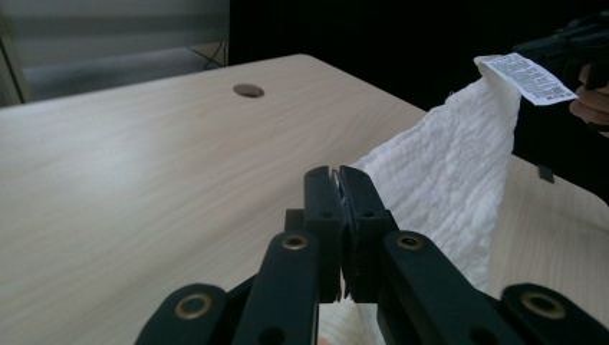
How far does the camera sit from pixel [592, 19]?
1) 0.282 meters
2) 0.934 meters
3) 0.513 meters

1

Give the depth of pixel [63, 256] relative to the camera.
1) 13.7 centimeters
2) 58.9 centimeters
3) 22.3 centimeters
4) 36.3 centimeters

3

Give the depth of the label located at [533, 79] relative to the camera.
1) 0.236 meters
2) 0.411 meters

1

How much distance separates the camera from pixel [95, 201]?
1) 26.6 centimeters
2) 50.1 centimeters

1

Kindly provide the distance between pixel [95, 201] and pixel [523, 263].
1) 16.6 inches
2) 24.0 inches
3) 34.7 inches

1

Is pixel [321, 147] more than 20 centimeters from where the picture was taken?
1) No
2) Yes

2

